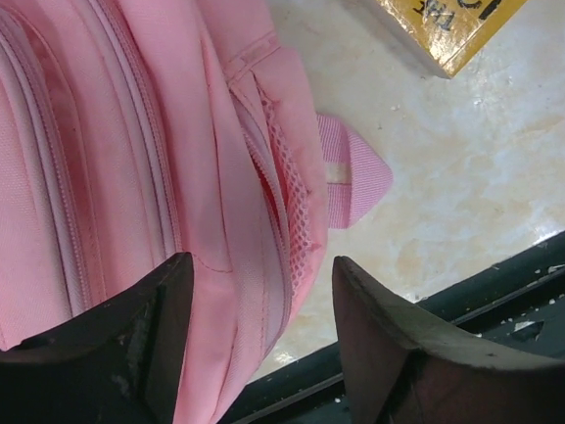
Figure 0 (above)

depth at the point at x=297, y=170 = 16.9 cm
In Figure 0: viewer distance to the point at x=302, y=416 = 29.2 cm
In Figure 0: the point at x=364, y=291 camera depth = 10.8 cm
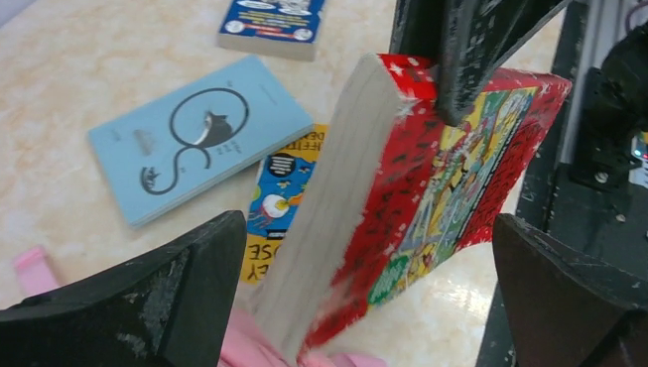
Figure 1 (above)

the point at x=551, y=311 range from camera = 9.5 cm
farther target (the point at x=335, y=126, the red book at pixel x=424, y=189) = The red book at pixel x=424, y=189
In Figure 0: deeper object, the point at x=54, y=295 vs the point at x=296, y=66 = The point at x=296, y=66
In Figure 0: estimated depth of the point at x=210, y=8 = 14.5 cm
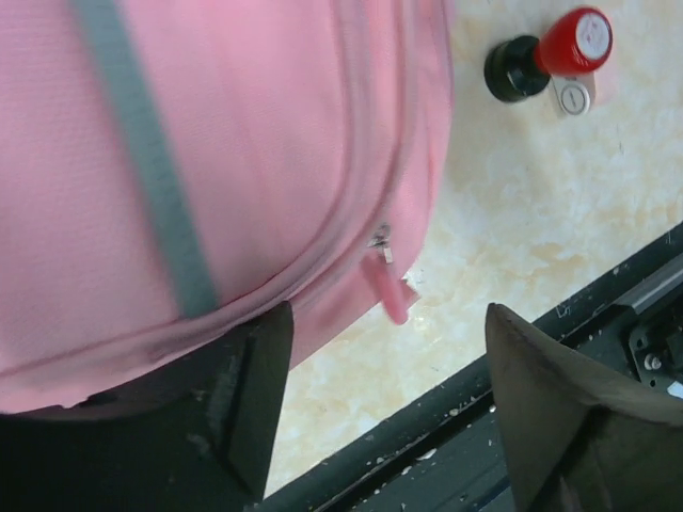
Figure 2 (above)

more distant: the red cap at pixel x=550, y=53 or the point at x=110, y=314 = The red cap at pixel x=550, y=53
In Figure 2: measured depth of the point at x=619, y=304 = 36.3 cm
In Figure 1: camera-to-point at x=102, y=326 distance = 7.6 cm
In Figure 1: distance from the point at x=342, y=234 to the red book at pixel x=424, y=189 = 4.5 cm
